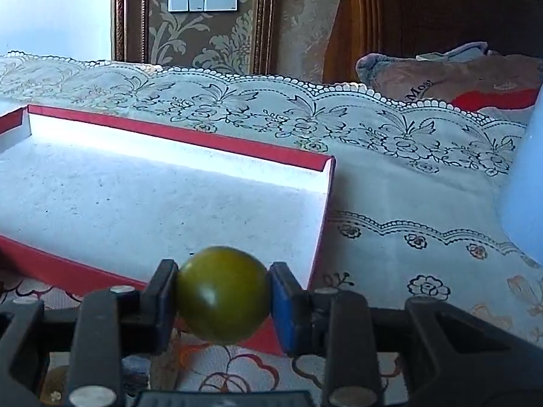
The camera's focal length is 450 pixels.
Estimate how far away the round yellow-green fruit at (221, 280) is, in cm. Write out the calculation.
Real span ~ 2.9 cm
Edges: (220, 246), (225, 344)
Apparent span = sqrt((225 - 220)**2 + (344 - 246)**2) = 98 px
Depth = focal length * real span / apparent span = 450 * 2.9 / 98 = 13.3 cm
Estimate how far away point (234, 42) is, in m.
1.067
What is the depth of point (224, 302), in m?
0.120
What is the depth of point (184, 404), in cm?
5.5
